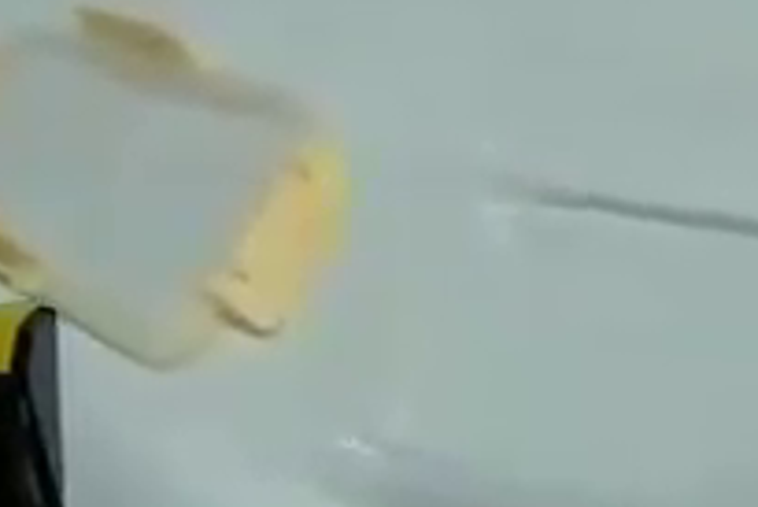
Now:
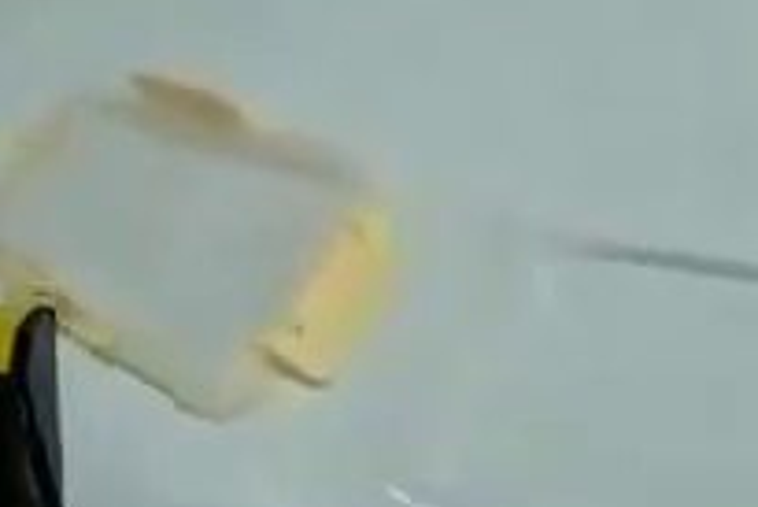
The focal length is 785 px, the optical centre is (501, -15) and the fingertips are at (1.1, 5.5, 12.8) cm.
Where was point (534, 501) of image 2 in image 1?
[497, 455]
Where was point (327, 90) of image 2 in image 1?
[274, 28]
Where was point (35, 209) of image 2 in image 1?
out of view
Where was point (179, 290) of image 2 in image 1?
[120, 232]
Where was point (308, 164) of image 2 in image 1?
[255, 104]
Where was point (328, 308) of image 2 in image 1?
[273, 253]
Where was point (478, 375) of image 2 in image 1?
[434, 322]
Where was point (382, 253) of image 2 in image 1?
[334, 197]
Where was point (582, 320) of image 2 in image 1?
[540, 267]
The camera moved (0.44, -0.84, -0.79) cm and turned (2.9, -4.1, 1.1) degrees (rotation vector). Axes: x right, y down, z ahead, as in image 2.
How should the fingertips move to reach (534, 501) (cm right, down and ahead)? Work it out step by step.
In image 1: (497, 455)
Lens distortion: too large to triangulate
Depth by eye ≈ 17.0 cm
Right of the camera ≈ 0.8 cm
Down from the camera ≈ 13.3 cm
From the fingertips = (right, down, depth) − fingertips = (0.8, 13.3, 17.0) − (1.1, 5.5, 12.8) = (-0.3, 7.8, 4.2) cm
Is that point where the fingertips would close? no
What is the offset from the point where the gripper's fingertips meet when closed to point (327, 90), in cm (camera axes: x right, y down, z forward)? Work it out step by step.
In image 1: (274, 28)
Lens distortion: too large to triangulate
Depth by eye ≈ 31.6 cm
Right of the camera ≈ -7.2 cm
Down from the camera ≈ 4.3 cm
From the fingertips = (right, down, depth) − fingertips = (-7.2, 4.3, 31.6) − (1.1, 5.5, 12.8) = (-8.3, -1.2, 18.8) cm
Is that point where the fingertips would close? no
